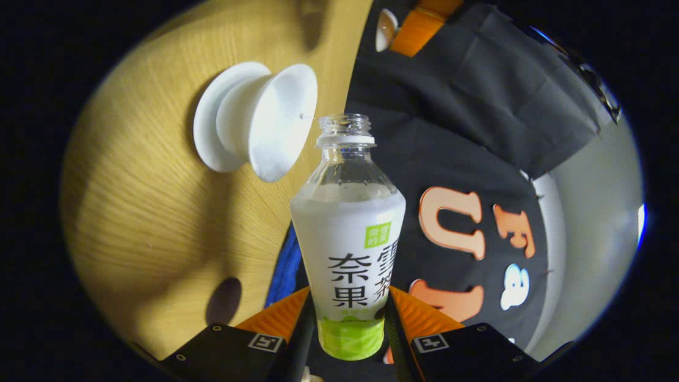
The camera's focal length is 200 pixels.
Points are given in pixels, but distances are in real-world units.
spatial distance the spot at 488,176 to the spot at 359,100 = 66.6 centimeters
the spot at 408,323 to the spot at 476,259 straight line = 64.4 centimeters
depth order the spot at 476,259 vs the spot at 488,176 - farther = the spot at 488,176
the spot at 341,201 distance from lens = 8.1 centimeters
